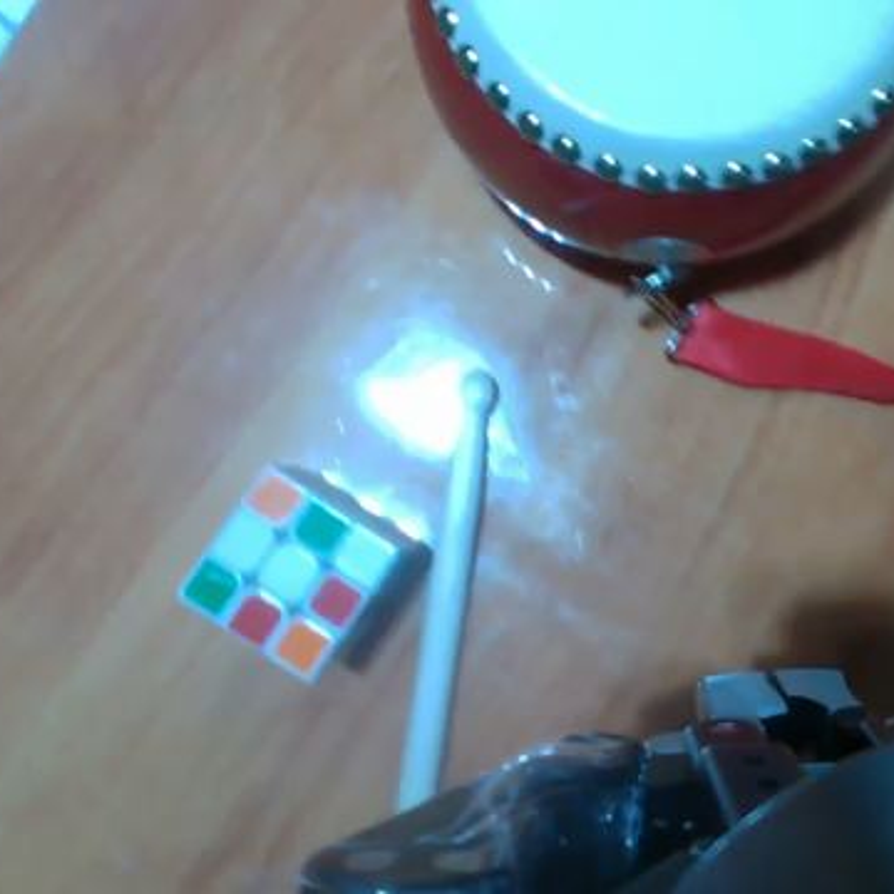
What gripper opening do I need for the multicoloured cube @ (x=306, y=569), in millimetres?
62 mm, roughly.

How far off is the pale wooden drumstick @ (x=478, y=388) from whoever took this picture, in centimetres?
The depth is 45.2 cm.

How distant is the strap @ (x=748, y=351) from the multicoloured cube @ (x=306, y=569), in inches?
That's roughly 7.5 in.

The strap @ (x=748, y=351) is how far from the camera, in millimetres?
Roughly 450 mm from the viewpoint.

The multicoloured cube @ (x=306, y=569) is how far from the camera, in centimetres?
Maybe 40.0 cm.

